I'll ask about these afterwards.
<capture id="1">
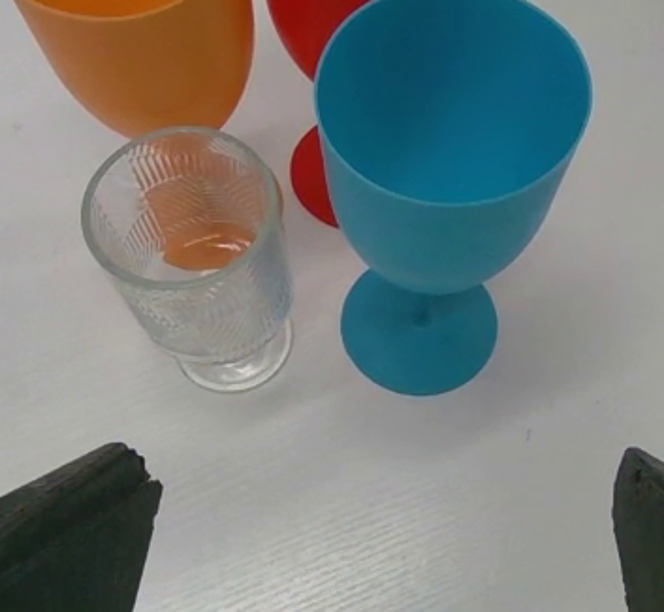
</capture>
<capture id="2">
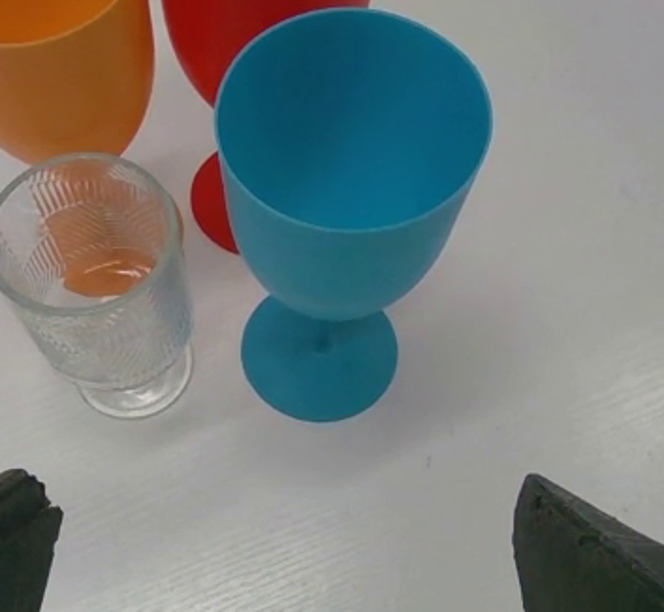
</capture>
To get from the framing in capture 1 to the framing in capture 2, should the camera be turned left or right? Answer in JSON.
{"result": "right"}
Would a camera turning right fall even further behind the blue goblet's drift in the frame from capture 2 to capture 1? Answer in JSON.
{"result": "no"}
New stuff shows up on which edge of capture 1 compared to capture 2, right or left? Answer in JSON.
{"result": "left"}
